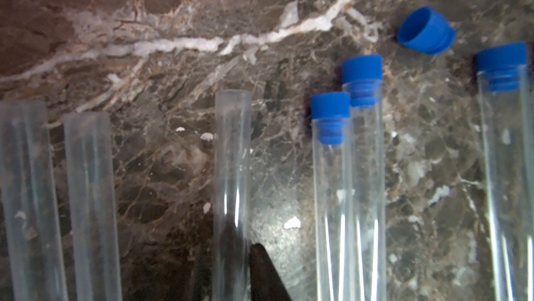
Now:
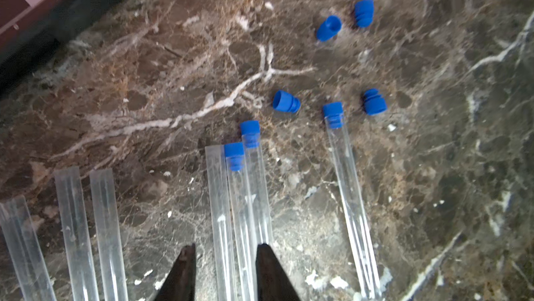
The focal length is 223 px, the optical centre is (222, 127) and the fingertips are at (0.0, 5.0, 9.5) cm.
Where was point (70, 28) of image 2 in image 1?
out of view
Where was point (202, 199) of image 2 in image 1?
[264, 188]
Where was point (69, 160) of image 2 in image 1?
[31, 91]
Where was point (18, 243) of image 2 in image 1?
out of view
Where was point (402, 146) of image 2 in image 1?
out of view
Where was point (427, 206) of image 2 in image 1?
out of view
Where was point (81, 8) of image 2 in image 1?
out of view
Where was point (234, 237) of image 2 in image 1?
[312, 256]
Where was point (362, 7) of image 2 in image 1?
out of view
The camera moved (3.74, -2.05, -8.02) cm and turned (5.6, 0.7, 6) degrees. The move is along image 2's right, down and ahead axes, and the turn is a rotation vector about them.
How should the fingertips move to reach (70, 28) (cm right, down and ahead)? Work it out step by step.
Match in image 1: out of view, so can't triangulate
Depth ≈ 17.0 cm
Right of the camera ≈ -11.6 cm
Down from the camera ≈ -7.1 cm
Offset = (right, down, depth) − fingertips = (-11.6, -7.1, 17.0) − (0.0, 5.0, 9.5) = (-11.6, -12.1, 7.5) cm
Between the fingers? no
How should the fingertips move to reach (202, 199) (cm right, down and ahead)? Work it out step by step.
Match in image 1: (264, 188)
Lens distortion: small
With the camera's turn undone = (264, 188) rotated by (-5.6, -0.7, -6) degrees = (270, 207)
Disparity in x = 270 − 202 = 68 px
Pixels from centre = 270 − 222 = 48 px
Depth = (focal length × move right − pixels from centre × move ahead) / disparity = (223 × 3.74 − 48 × (-8.02)) / 68 = (834.02 − (-384.96)) / 68 = 1218.98 / 68 = 17.9 cm
Right of the camera ≈ -1.6 cm
Down from the camera ≈ 5.4 cm
Offset = (right, down, depth) − fingertips = (-1.6, 5.4, 17.9) − (0.0, 5.0, 9.5) = (-1.6, 0.4, 8.4) cm
Between the fingers? no
